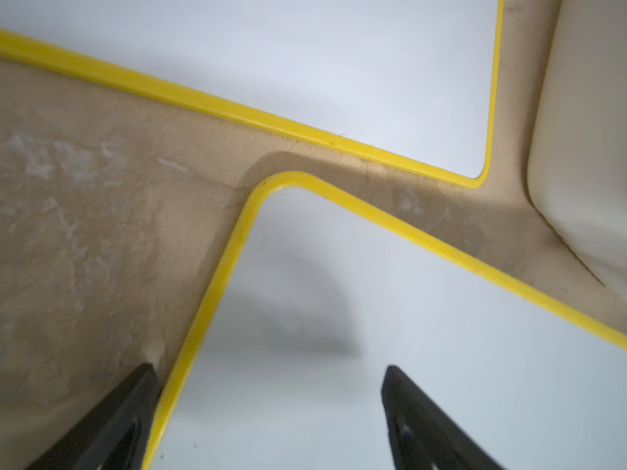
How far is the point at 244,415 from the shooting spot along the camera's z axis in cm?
9.4

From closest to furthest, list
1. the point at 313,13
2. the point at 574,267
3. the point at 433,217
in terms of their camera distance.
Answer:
the point at 313,13 → the point at 433,217 → the point at 574,267

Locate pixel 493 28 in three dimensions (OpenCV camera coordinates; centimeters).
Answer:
(9.9, -10.9, 16.8)

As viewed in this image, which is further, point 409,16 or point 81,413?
point 409,16

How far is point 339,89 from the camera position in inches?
4.18

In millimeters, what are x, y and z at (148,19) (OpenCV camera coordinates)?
(-46, -57, 70)

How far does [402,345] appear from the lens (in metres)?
0.12

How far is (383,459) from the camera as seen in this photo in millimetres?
124

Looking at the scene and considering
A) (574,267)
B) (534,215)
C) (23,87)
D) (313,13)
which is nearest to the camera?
(23,87)

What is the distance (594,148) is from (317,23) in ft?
0.57

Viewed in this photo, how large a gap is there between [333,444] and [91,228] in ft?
0.38

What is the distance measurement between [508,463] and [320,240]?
0.14 m

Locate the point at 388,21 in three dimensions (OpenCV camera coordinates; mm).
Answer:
(30, -82, 116)

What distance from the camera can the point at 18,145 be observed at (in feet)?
0.20

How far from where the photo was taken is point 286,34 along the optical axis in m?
0.09

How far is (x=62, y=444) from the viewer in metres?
0.06

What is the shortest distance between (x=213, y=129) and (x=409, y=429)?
0.10m

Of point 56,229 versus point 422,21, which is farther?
point 422,21

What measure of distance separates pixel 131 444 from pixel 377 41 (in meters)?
0.16

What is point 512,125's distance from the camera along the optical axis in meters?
0.20

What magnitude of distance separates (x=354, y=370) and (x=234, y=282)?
62 millimetres

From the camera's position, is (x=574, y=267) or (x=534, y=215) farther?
(x=574, y=267)

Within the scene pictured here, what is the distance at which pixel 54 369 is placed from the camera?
2.76 inches
